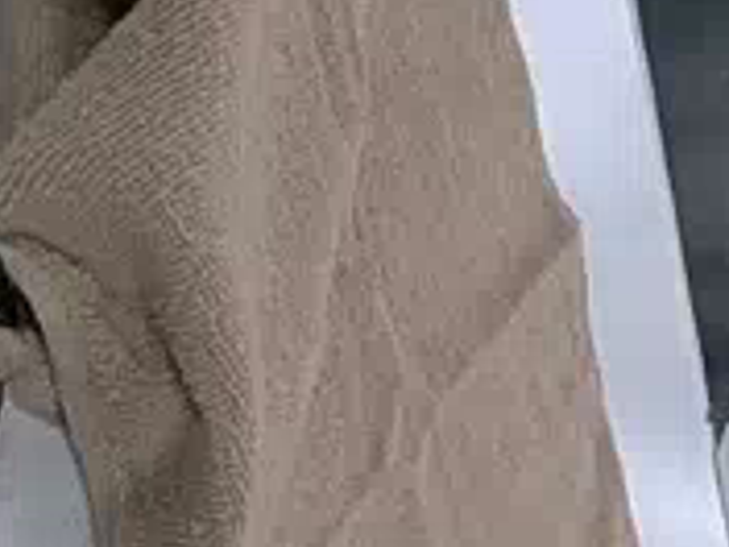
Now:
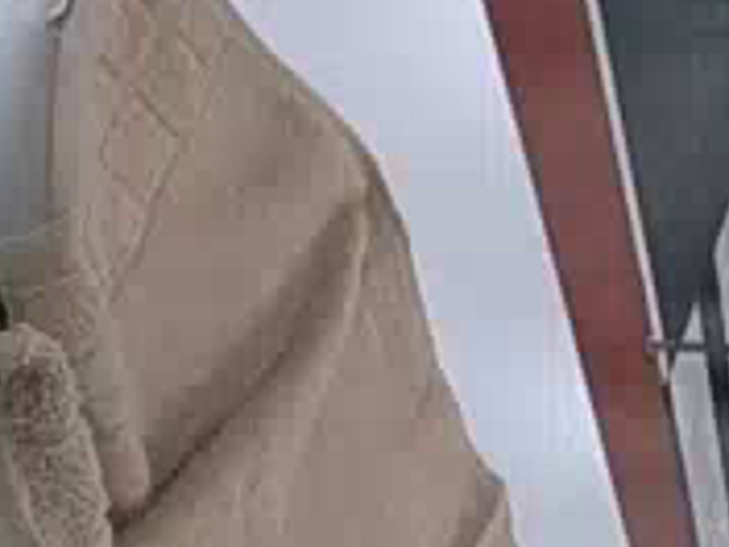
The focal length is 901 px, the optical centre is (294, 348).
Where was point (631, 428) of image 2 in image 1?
hidden
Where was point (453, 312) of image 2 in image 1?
[539, 47]
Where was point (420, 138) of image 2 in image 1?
out of view
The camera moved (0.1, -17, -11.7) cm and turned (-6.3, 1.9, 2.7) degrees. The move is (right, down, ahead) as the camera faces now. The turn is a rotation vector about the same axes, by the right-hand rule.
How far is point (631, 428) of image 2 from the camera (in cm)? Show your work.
In image 1: hidden, so can't triangulate
Depth by eye ≈ 346.6 cm
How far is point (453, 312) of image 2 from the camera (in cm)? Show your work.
In image 1: (539, 47)
Lens distortion: small
With the camera's turn undone = (539, 47) rotated by (6.3, -1.9, -2.7) degrees = (500, -76)
Disparity in y = -76 − 312 = -388 px
Pixels from centre = -76 − 348 = -424 px
Depth = (focal length × move down − pixels from centre × move ahead) / disparity = (901 × (-17) − (-424) × (-11.7)) / (-388) = (-15317 − 4960.8) / (-388) = -20277.8 / (-388) = 52.3 cm
